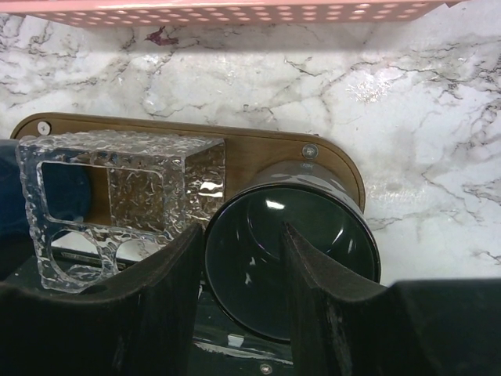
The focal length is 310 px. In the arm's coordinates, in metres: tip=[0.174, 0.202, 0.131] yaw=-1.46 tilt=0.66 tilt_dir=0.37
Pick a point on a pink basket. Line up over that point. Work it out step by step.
Pink basket: at (84, 13)
Spot straight below the gripper: (267, 191)
Offset right in the picture ≈ -0.111 m
Offset up in the picture ≈ 0.120 m
Picture right, in the arm's axes = (cos(yaw), sin(yaw)) = (cos(-1.46), sin(-1.46)) = (0.111, -0.994)
Picture up, in the arm's axes = (-sin(yaw), cos(yaw)) = (0.994, 0.111)
Move = offset right × picture right + offset up × picture up = -0.111 × (0.111, -0.994) + 0.120 × (0.994, 0.111) = (0.107, 0.124) m
Goal = tip + move = (0.174, 0.202) + (0.107, 0.124) = (0.281, 0.326) m
Length of the move = √(0.107² + 0.124²) = 0.164 m
Lined up already (within 0.02 m)? 0.164 ≥ 0.02, so no
